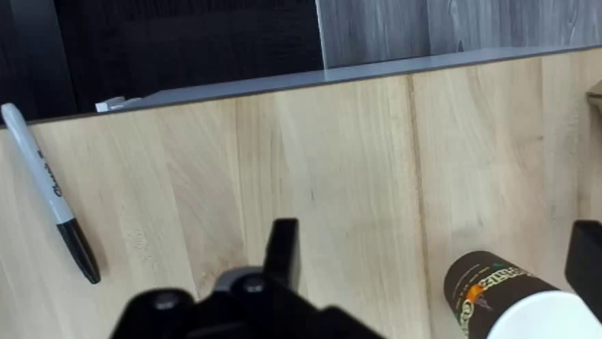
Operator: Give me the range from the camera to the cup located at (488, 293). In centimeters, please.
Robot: ~34.1 cm
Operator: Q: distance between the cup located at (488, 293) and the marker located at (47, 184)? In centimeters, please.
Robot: ~31.5 cm
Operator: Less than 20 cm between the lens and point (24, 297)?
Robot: no
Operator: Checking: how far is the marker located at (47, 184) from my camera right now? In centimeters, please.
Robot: ~35.8 cm
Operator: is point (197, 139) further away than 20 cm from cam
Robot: yes
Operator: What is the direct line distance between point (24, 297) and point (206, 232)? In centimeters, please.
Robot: ~14.0 cm
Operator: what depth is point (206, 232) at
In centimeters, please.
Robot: ~38.7 cm
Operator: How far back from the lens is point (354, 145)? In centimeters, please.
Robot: ~38.4 cm
